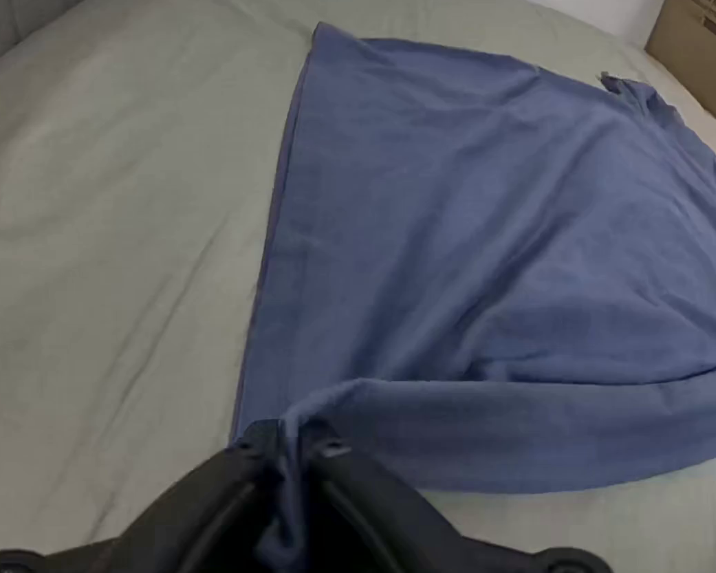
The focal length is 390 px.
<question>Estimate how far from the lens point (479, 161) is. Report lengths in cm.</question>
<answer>27.0</answer>
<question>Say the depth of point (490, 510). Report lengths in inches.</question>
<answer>5.7</answer>
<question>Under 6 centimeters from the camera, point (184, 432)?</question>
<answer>Nope.</answer>
